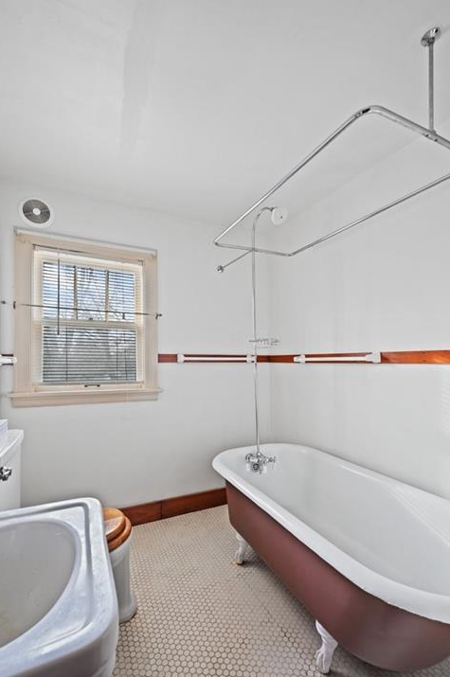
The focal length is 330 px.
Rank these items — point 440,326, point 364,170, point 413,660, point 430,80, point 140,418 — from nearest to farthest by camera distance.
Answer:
point 413,660 → point 430,80 → point 440,326 → point 364,170 → point 140,418

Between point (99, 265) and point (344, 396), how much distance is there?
1.98m

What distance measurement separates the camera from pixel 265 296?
3.05 meters

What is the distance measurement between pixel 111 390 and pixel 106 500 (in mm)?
772

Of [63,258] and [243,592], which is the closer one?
[243,592]

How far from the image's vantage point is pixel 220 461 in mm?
2020

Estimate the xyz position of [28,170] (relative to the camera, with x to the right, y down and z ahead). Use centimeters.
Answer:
(-122, -105, 205)

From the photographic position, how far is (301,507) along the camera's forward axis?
214 centimetres

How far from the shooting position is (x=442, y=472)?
1612 mm

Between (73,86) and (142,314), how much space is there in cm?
142

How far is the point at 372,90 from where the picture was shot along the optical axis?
1.45 m

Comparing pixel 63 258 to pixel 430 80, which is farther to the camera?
pixel 63 258

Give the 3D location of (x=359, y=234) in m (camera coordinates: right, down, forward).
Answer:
(0.87, -0.67, 2.09)

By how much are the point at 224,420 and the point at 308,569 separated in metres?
1.53

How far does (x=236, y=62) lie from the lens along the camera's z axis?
1322 millimetres

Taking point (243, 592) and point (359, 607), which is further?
point (243, 592)

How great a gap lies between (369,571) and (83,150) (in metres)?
2.34

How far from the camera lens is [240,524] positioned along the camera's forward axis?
1856 millimetres

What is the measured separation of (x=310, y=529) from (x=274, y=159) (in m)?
1.95

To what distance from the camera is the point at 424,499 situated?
1534 mm

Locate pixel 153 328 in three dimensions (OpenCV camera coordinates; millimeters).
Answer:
(-559, -80, 2536)

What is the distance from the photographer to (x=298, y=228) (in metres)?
2.69

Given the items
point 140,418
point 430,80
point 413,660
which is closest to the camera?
point 413,660
